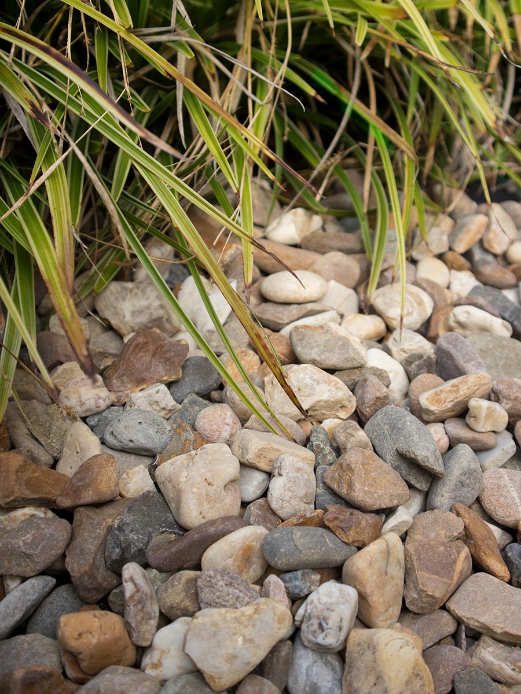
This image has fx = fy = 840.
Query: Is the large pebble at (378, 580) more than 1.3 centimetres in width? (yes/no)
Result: Yes
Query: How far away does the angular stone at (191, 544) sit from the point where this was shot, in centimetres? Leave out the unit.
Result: 41.8
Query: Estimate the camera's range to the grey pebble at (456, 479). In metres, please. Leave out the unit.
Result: 0.459
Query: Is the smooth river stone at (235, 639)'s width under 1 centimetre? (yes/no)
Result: No
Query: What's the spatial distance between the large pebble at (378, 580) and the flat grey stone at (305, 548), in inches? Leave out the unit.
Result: 1.5
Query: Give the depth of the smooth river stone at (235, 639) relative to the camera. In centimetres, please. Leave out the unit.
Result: 37.7
